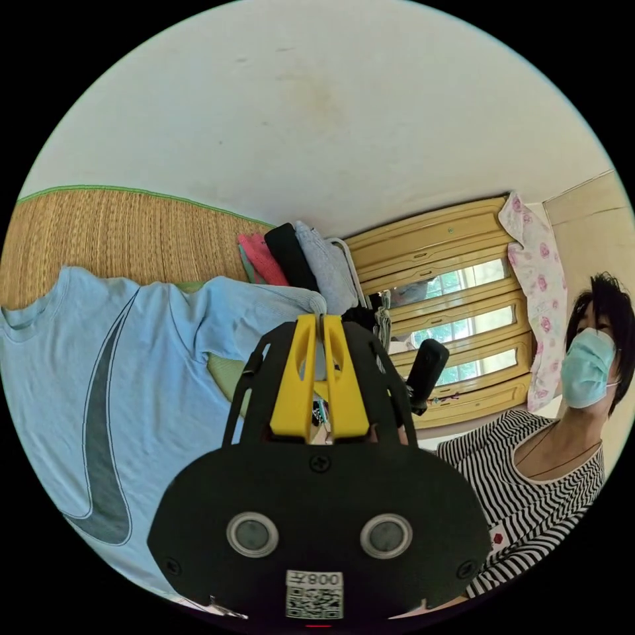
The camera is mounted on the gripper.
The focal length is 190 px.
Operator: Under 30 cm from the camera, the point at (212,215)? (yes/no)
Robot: No.
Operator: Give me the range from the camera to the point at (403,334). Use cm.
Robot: 143.6
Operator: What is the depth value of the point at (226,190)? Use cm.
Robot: 52.8
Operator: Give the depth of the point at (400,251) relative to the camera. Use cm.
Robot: 127.6
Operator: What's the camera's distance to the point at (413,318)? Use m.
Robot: 1.356
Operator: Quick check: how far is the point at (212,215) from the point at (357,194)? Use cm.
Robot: 69.8
